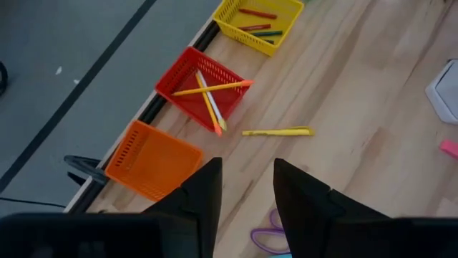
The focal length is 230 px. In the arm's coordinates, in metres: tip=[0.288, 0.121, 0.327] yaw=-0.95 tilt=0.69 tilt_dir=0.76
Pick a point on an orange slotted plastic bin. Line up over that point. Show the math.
Orange slotted plastic bin: at (152, 159)
Spot straight below the gripper: (258, 200)
Gap right in the picture ≈ -0.209 m
Gap up in the picture ≈ 0.079 m
Picture right, in the arm's axes = (cos(yaw), sin(yaw)) = (cos(-0.95), sin(-0.95)) = (0.582, -0.813)
Picture up, in the arm's axes = (-sin(yaw), cos(yaw)) = (0.813, 0.582)
Move = gap right × picture right + gap up × picture up = -0.209 × (0.582, -0.813) + 0.079 × (0.813, 0.582) = (-0.057, 0.216) m
New position = tip + move = (0.288, 0.121) + (-0.057, 0.216) = (0.231, 0.337) m
Length of the move = √((-0.057)² + 0.216²) = 0.223 m
Lined up already (within 0.02 m)? 0.223 ≥ 0.02, so no
